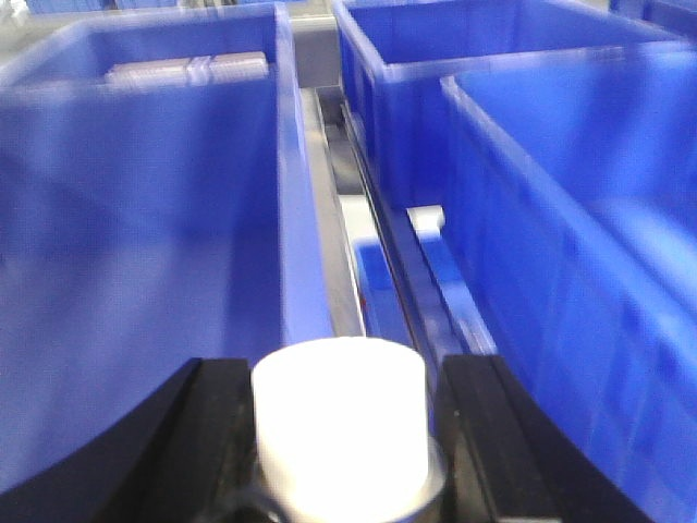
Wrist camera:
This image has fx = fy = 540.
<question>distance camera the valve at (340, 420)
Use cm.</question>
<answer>9.1 cm.</answer>
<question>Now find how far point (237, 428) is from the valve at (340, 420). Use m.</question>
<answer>0.018 m.</answer>
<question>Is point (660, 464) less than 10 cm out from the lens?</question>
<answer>No.</answer>
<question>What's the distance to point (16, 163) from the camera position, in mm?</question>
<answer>516 mm.</answer>
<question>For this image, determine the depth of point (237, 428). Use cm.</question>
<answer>9.3 cm.</answer>
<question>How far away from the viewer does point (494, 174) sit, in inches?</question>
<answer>16.1 in.</answer>
